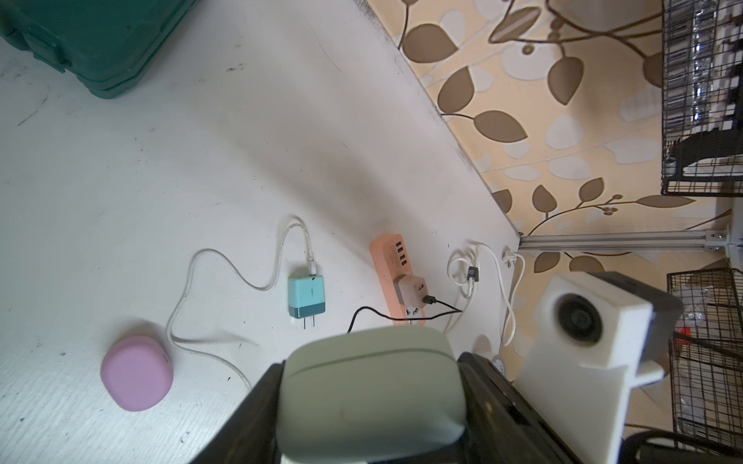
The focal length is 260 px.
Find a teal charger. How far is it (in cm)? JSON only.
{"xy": [305, 287], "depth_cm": 31.5}
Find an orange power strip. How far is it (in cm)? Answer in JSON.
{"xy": [390, 258], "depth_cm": 40.1}
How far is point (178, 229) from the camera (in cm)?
25.8
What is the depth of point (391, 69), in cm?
46.7
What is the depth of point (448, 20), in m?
0.43
